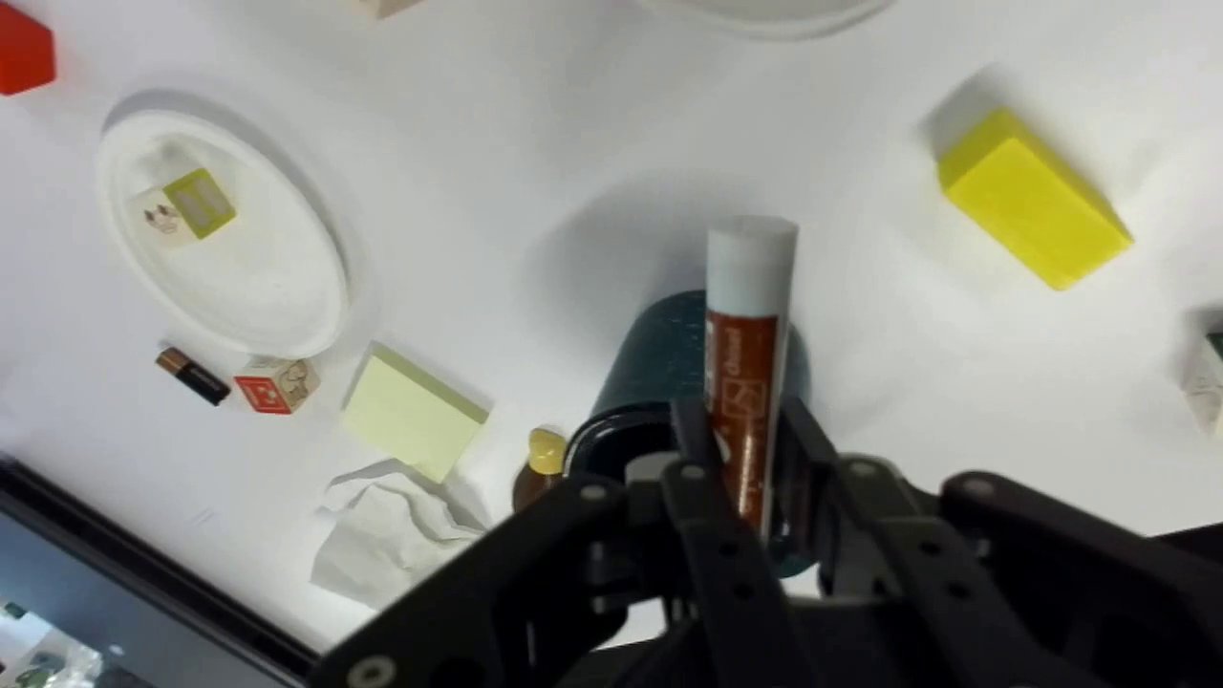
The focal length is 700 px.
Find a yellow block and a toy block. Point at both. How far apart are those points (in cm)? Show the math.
Yellow block: pixel (1038, 204), depth ≈ 24.1 cm
Toy block: pixel (199, 204), depth ≈ 36.5 cm
Offset in the image plane ≈ 36.3 cm
Depth offset = 36.5 − 24.1 = 12.4 cm
Straight-line distance = √(offset in the image plane² + depth offset²) = √(36.3² + 12.4²) = 38.4 cm
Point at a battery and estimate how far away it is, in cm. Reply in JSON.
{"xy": [193, 376], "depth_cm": 47.1}
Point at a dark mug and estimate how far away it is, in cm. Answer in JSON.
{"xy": [660, 358], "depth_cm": 28.5}
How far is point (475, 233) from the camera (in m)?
0.348
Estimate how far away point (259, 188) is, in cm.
36.7
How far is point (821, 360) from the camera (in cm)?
33.7
